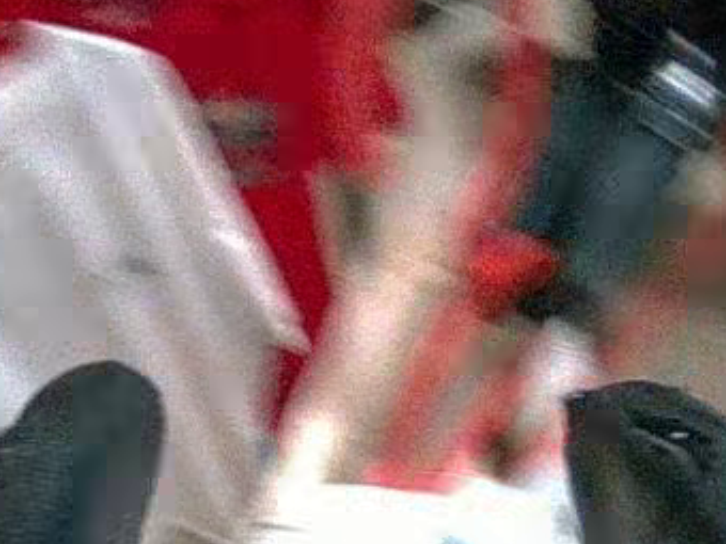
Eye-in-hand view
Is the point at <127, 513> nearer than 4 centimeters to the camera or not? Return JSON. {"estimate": false}
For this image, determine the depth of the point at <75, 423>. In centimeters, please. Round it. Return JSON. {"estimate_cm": 8}
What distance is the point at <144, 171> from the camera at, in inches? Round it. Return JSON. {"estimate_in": 24}
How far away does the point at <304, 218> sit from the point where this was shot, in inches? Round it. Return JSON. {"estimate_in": 33}
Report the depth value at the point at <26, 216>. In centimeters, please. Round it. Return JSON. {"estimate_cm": 58}
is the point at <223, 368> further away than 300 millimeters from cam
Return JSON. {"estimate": true}
